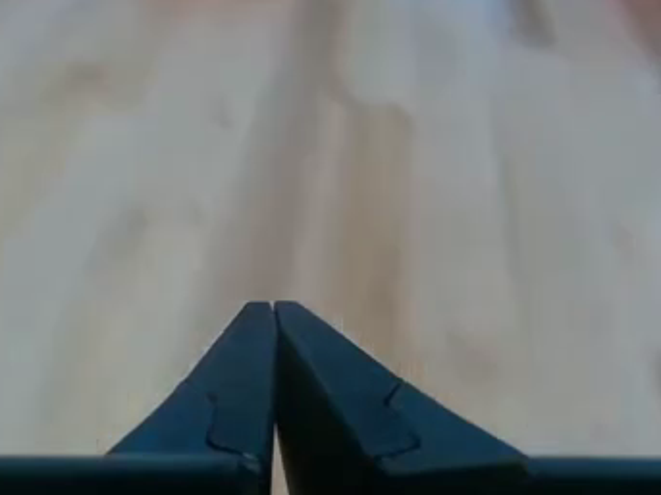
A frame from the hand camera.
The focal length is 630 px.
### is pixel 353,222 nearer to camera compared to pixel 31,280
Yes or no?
no

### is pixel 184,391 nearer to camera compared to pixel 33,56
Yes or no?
yes

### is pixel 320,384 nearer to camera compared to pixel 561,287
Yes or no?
yes

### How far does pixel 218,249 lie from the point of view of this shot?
The depth of pixel 218,249 is 270 mm.

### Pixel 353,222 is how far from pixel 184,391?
The distance from pixel 184,391 to pixel 353,222 is 222 mm.

